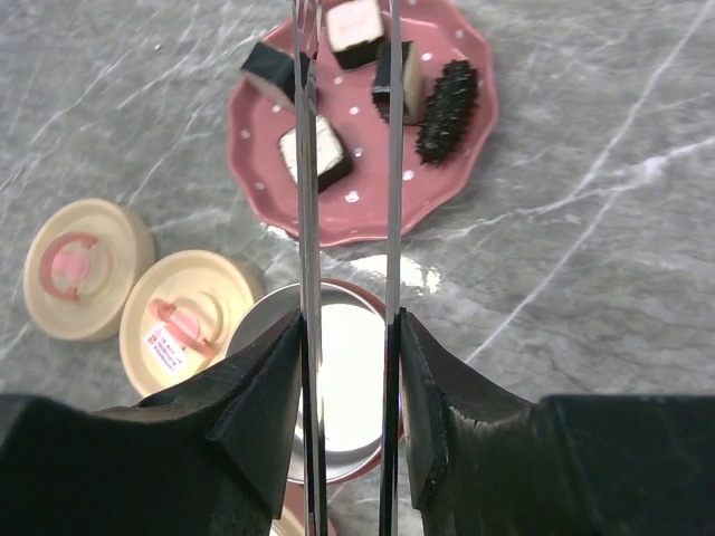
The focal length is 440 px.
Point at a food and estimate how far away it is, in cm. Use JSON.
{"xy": [355, 28], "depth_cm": 30.4}
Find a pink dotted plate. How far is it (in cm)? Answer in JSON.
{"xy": [353, 206], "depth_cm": 30.6}
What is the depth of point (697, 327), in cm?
24.5
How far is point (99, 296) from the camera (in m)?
0.34
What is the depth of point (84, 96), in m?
0.41
